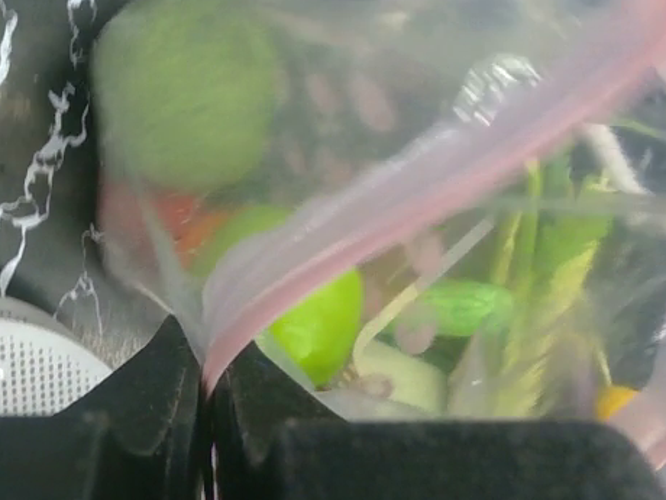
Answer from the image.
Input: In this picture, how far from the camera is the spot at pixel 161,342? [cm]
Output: It's roughly 10.8 centimeters from the lens.
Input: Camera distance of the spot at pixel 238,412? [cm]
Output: The spot at pixel 238,412 sits about 8.0 centimeters away.
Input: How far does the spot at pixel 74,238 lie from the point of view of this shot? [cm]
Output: 35.6 centimeters, roughly.
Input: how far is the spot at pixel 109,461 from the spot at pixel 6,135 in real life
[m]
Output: Roughly 0.340 meters.
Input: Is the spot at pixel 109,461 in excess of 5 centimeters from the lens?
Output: no
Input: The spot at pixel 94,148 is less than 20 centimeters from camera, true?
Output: no
